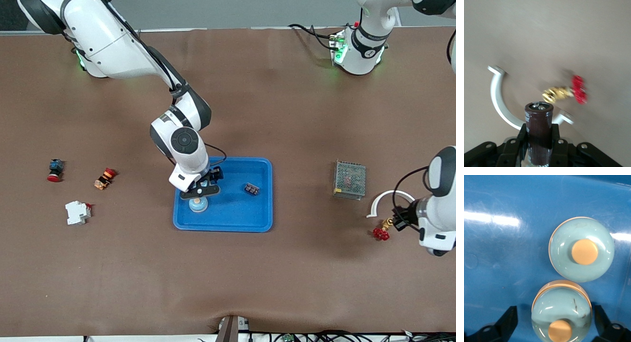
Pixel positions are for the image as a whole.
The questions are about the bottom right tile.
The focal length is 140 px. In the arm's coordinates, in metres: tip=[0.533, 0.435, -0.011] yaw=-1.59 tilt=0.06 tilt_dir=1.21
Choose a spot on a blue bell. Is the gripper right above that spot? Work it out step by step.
Blue bell: at (562, 309)
Where the gripper would land: (555, 307)
Error right in the picture ≈ 0.012 m
Error up in the picture ≈ 0.021 m
Picture right, in the arm's axes = (cos(yaw), sin(yaw)) = (cos(-1.59), sin(-1.59)) = (-0.019, -1.000)
Picture up, in the arm's axes = (-sin(yaw), cos(yaw)) = (1.000, -0.019)
Move = error right × picture right + error up × picture up = 0.012 × (-0.019, -1.000) + 0.021 × (1.000, -0.019) = (0.021, -0.012) m
New position = tip + move = (0.533, 0.435) + (0.021, -0.012) = (0.554, 0.423) m
Distance to move = √(0.021² + (-0.012)²) = 0.024 m
Lined up (within 0.02 m)? 0.024 ≥ 0.02, so no
